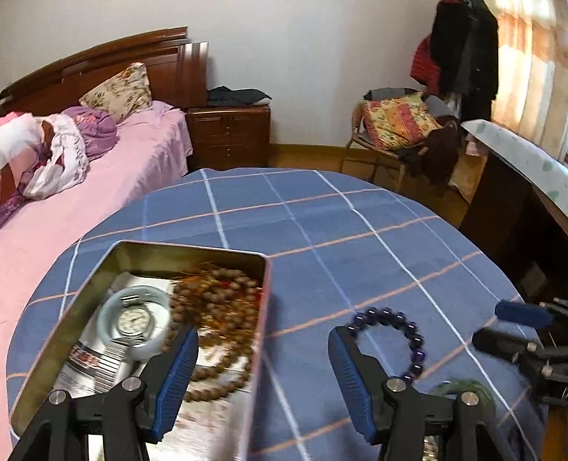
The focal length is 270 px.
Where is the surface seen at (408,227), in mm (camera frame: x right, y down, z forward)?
(175, -7, 349)

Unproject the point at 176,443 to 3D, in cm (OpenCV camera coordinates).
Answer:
(-6.7, 13.6, 12.2)

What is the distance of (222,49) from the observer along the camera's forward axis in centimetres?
161.7

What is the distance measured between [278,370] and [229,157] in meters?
1.70

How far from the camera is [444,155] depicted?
1.15 m

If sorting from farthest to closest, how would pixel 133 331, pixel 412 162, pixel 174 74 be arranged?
1. pixel 174 74
2. pixel 412 162
3. pixel 133 331

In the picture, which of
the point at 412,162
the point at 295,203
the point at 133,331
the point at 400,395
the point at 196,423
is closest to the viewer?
the point at 400,395

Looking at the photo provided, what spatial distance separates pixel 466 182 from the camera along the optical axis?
6.285 ft

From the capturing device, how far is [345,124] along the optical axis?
7.034 ft

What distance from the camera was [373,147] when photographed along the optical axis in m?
1.32

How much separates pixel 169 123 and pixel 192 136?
0.29m

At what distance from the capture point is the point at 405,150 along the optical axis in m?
1.27

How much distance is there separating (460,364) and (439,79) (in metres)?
2.01

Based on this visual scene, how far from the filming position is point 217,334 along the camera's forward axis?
0.19 meters

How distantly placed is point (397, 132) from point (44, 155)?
165.8 centimetres

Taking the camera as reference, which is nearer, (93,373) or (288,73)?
(93,373)

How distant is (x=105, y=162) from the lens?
2.876 feet

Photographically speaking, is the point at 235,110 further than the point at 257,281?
Yes

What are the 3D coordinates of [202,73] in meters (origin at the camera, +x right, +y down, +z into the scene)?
(-0.501, -1.050, 1.499)

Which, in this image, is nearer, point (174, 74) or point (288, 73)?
point (174, 74)

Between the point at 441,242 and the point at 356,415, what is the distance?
0.33 metres

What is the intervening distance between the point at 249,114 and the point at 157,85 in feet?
2.17

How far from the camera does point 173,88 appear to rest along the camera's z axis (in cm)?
150.1
